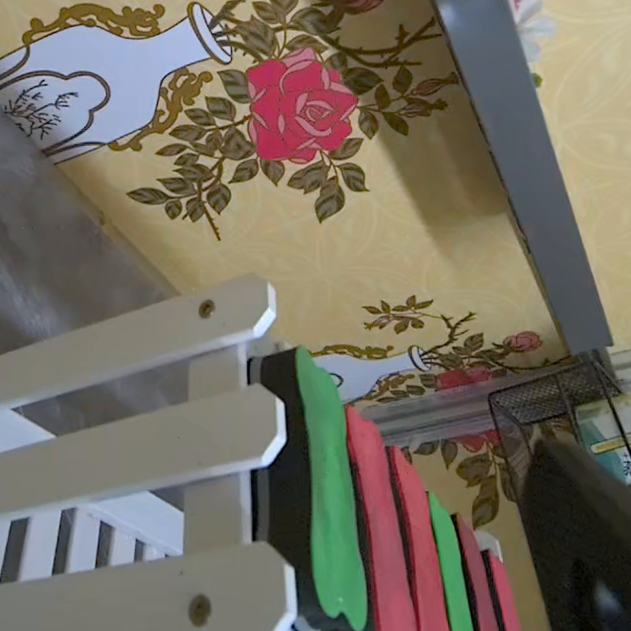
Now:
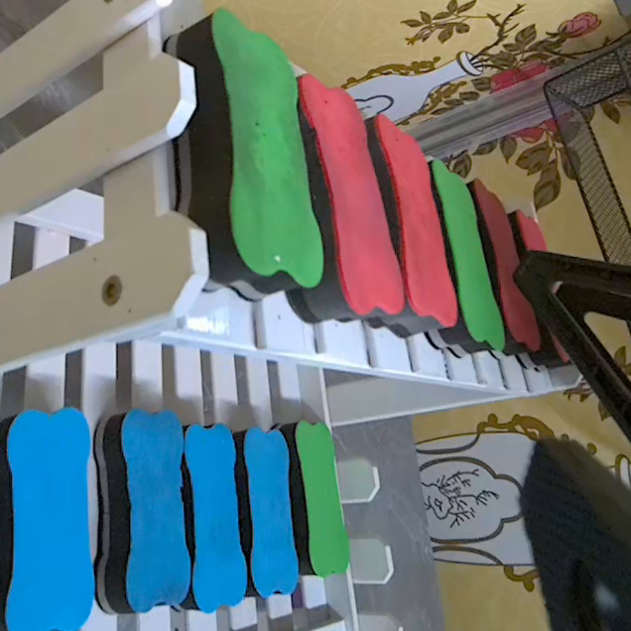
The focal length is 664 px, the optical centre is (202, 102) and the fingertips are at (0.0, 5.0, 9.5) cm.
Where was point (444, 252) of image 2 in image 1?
[442, 599]
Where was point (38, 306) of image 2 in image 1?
[112, 608]
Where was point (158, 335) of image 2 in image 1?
out of view
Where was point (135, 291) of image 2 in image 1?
[225, 616]
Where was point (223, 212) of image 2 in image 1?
[305, 550]
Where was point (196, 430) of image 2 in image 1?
out of view
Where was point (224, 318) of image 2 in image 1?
out of view
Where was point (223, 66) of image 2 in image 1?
[303, 402]
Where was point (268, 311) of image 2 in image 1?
out of view
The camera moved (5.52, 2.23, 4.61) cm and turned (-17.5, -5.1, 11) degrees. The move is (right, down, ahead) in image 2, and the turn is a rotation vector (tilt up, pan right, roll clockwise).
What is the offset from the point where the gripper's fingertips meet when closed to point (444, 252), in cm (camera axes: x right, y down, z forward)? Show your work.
In image 1: (442, 599)
Lens distortion: small
Corrected for the turn = (442, 599) rotated by (17.5, 5.1, -11) degrees = (534, 297)
Parallax in x = 534 - 444 = 90 px
Pixels from centre = 534 - 202 = 332 px
Depth = (focal length * move right - pixels from centre * move ahead) / parallax = (664 * 5.52 - 332 * 4.61) / 90 = (3665.28 - 1530.52) / 90 = 2134.76 / 90 = 23.7 cm
Right of the camera ≈ 8.7 cm
Down from the camera ≈ 5.1 cm
Offset = (right, down, depth) - fingertips = (8.7, 5.1, 23.7) - (0.0, 5.0, 9.5) = (8.7, 0.1, 14.2) cm
Between the fingers? no
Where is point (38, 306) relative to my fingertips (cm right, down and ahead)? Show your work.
In image 1: (112, 608)
Lens distortion: small
Corrected for the turn = (112, 608) rotated by (17.5, 5.1, -11) degrees = (246, 342)
Parallax in x = 246 - 38 = 208 px
Pixels from centre = 246 - 202 = 44 px
Depth = (focal length * move right - pixels from centre * move ahead) / parallax = (664 * 5.52 - 44 * 4.61) / 208 = (3665.28 - 202.84) / 208 = 3462.44 / 208 = 16.6 cm
Right of the camera ≈ -4.1 cm
Down from the camera ≈ 4.8 cm
Offset = (right, down, depth) - fingertips = (-4.1, 4.8, 16.6) - (0.0, 5.0, 9.5) = (-4.1, -0.2, 7.1) cm
Between the fingers? no
